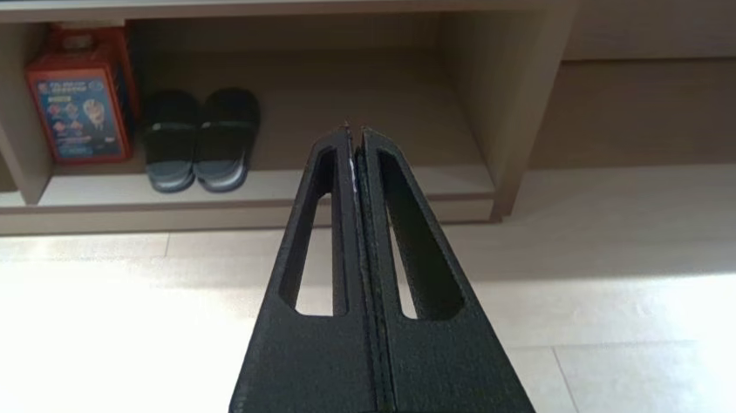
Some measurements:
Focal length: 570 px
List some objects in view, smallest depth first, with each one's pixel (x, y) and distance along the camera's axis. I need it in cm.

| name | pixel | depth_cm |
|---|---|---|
| red box | [85, 115] | 96.2 |
| black slide sandal | [228, 130] | 104.5 |
| black slide sandal | [170, 118] | 106.4 |

